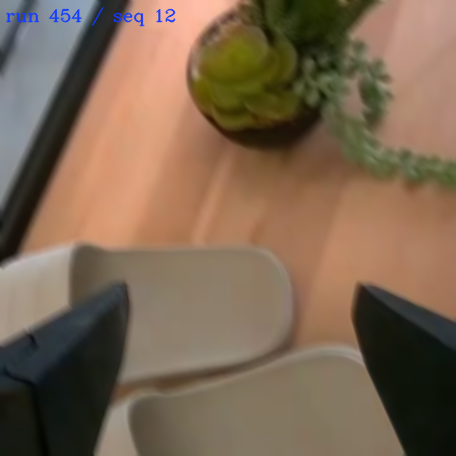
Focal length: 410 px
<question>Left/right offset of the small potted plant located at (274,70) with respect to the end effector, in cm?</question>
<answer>right 3.6 centimeters</answer>
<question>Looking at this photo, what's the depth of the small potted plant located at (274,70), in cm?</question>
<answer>about 24.2 centimeters</answer>
